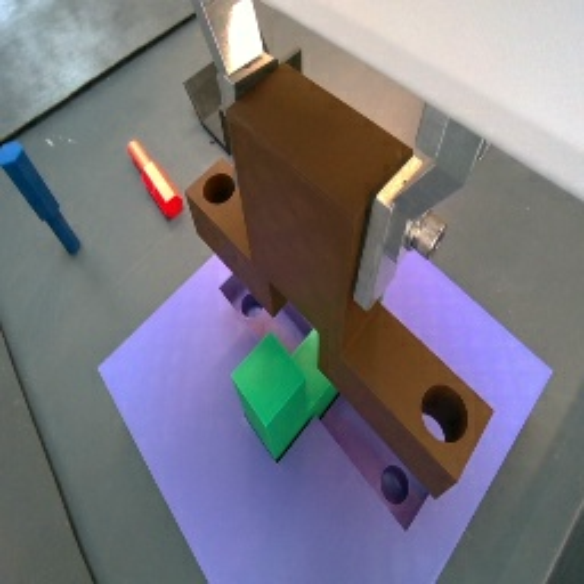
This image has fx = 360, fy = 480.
In this image, which is closer: the surface at column 133, row 265 or the surface at column 368, row 318?
A: the surface at column 133, row 265
B: the surface at column 368, row 318
B
Does the gap between the lens and the surface at column 434, row 96 exceed 9 centimeters?
A: No
B: Yes
A
Are the camera and the surface at column 480, row 167 separated by more than 70 centimeters?
A: Yes
B: No
B
